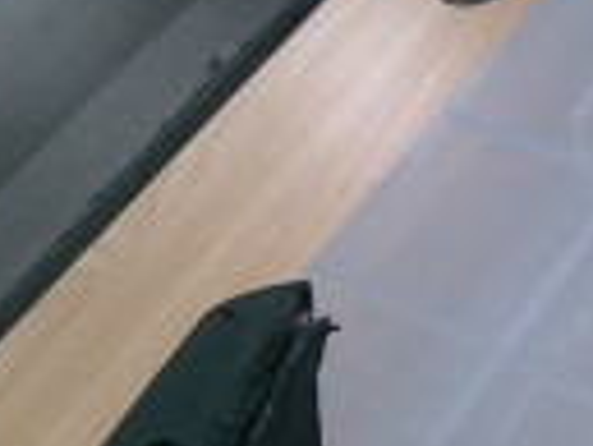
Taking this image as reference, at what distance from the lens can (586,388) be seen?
1.188 ft

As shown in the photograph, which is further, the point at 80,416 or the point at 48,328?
the point at 48,328

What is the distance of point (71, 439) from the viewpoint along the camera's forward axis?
1.491 feet

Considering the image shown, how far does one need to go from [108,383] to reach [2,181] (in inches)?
53.62

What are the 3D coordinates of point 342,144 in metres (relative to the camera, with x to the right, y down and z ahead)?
(0.025, -0.039, 0.512)

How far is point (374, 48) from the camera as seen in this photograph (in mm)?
554

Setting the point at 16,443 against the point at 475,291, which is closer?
the point at 475,291

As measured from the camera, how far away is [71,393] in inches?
18.63

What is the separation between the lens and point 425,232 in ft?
1.466

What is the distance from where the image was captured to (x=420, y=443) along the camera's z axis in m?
0.378

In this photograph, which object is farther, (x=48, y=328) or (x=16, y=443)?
(x=48, y=328)

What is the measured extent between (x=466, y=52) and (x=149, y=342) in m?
0.216

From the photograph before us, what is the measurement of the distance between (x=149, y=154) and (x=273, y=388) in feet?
5.216

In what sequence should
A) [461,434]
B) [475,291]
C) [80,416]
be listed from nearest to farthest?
[461,434] → [475,291] → [80,416]

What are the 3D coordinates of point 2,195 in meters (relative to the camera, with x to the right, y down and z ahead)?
(-0.466, -0.040, 1.740)

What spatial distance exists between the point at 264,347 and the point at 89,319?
1.390ft

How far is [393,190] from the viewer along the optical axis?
472 millimetres

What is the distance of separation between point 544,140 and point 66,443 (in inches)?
9.97

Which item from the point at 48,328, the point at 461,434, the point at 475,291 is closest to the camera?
the point at 461,434

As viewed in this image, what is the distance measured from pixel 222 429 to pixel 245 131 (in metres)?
0.477

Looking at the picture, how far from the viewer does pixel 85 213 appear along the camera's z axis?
5.320 feet

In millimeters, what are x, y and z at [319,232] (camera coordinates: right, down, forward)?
(12, 5, 478)

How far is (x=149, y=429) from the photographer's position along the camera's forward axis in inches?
3.05
